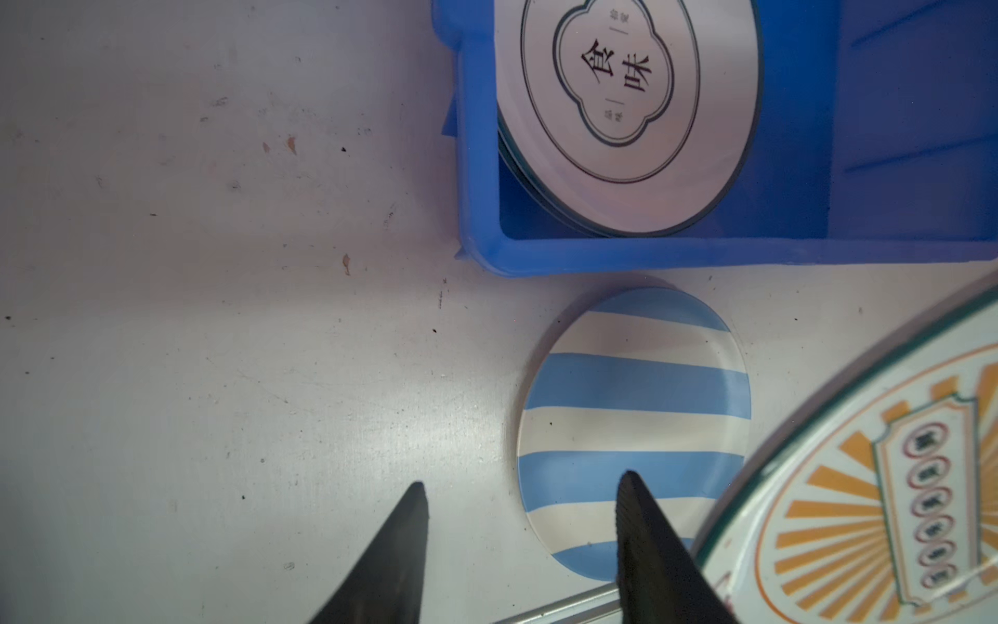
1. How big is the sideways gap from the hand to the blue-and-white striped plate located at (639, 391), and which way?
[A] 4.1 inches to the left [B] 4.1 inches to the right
B
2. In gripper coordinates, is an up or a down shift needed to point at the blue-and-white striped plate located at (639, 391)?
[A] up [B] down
B
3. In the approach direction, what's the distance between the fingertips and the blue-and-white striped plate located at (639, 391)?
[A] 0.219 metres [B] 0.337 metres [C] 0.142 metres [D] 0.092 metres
C
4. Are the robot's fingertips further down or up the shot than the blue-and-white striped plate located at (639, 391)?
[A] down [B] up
A
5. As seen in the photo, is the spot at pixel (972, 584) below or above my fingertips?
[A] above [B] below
B
